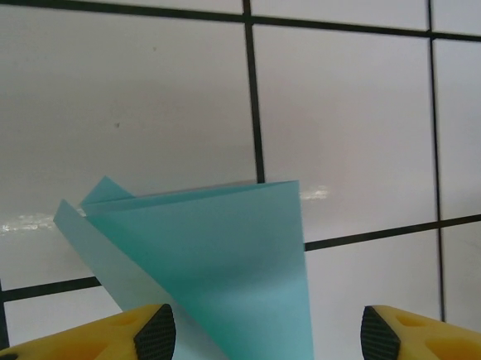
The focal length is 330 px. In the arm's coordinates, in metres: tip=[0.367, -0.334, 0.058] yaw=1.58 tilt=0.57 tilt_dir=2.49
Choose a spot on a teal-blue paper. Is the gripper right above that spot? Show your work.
Teal-blue paper: pixel (221, 250)
Going straight down, the gripper lands at: (226, 279)
Offset right in the image ≈ -0.002 m
Offset up in the image ≈ 0.013 m
Image right, in the arm's axes = (cos(yaw), sin(yaw)) = (cos(1.58), sin(1.58)) = (-0.009, 1.000)
Image up, in the arm's axes = (-sin(yaw), cos(yaw)) = (-1.000, -0.009)
Move = offset right × image right + offset up × image up = -0.002 × (-0.009, 1.000) + 0.013 × (-1.000, -0.009) = (-0.013, -0.002) m
Target = tip + move = (0.367, -0.334) + (-0.013, -0.002) = (0.354, -0.336) m
Distance to move = √((-0.013)² + (-0.002)²) = 0.013 m
Lined up (within 0.02 m)? 0.013 < 0.02, so yes
